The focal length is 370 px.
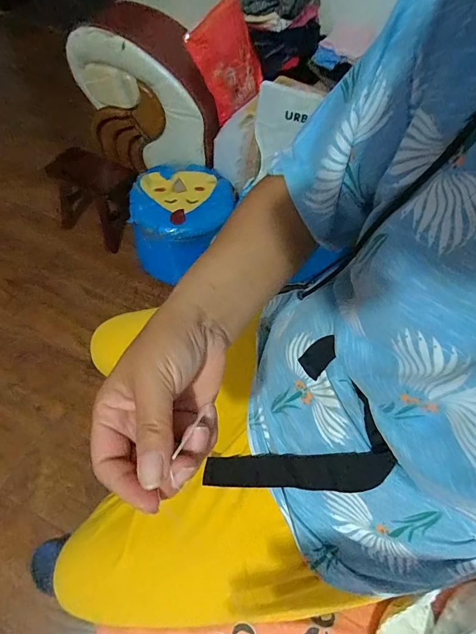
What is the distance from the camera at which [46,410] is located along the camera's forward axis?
101.2 centimetres

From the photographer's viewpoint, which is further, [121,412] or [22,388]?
[22,388]

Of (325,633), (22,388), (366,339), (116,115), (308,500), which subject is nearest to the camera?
(366,339)

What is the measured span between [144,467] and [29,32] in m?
1.31

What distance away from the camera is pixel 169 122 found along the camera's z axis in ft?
3.62

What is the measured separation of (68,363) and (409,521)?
101.4 centimetres

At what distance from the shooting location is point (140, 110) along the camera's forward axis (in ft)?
3.73

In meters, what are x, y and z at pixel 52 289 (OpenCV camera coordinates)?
(-0.606, -0.089, 1.195)

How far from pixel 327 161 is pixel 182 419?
0.754 feet

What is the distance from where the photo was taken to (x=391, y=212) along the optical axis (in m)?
0.29

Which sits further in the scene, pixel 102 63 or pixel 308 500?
pixel 102 63

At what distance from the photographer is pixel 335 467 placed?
0.34m

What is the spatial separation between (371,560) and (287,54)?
1.30 metres

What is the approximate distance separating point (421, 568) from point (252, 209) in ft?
1.23

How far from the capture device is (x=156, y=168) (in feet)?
3.81

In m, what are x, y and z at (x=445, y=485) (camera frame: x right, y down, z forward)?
(0.139, 0.114, 0.254)

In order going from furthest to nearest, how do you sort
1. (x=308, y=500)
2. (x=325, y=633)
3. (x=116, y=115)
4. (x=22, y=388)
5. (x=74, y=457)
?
(x=116, y=115) > (x=22, y=388) > (x=74, y=457) > (x=325, y=633) > (x=308, y=500)

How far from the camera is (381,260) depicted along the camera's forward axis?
0.921 ft

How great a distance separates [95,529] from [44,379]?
738mm

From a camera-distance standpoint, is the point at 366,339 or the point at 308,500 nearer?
the point at 366,339

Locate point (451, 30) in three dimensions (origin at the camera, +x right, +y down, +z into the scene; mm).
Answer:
(120, -161, 214)

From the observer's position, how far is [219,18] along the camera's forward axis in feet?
3.24

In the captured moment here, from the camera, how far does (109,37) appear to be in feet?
3.31
